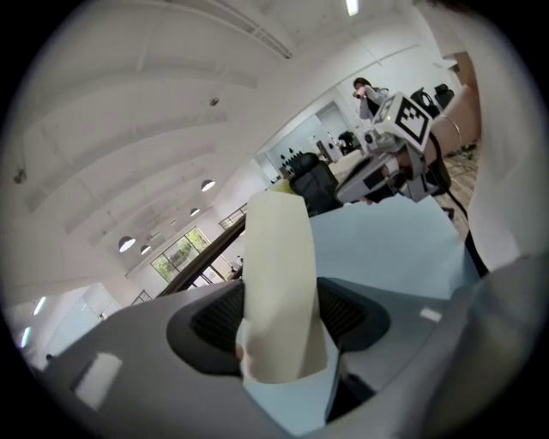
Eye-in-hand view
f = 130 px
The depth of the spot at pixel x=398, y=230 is 0.33 meters.
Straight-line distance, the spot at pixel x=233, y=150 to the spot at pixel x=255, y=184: 1.40 meters.
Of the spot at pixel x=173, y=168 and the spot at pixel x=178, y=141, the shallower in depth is the spot at pixel x=178, y=141.
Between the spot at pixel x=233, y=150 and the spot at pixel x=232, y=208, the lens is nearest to the spot at pixel x=233, y=150.
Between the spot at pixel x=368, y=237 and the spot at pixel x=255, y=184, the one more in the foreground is the spot at pixel x=368, y=237.
